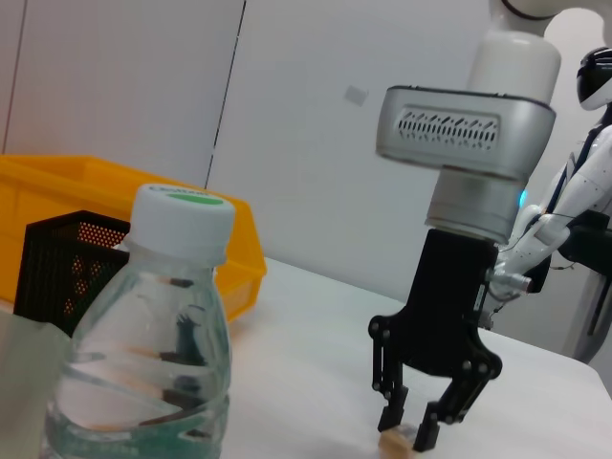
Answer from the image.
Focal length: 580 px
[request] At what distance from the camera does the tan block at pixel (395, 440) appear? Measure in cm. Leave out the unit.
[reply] 41.5
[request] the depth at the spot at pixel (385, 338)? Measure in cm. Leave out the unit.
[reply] 41.1
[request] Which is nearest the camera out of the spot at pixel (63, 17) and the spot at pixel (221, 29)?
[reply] spot at pixel (63, 17)
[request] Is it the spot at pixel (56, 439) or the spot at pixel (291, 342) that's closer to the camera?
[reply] spot at pixel (56, 439)
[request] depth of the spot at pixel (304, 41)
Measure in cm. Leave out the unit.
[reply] 84.3
